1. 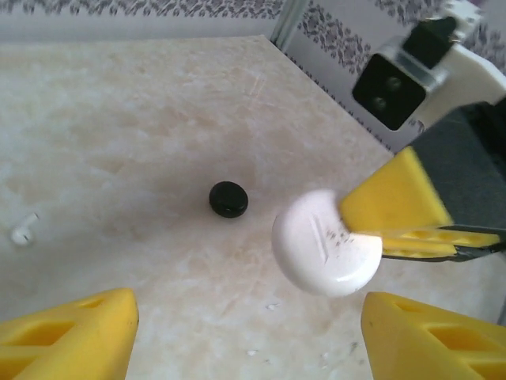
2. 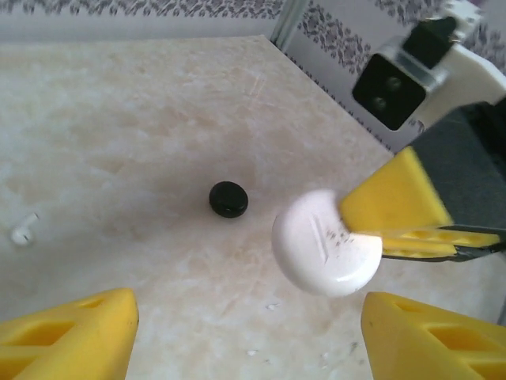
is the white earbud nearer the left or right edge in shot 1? left
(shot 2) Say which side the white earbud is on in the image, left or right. left
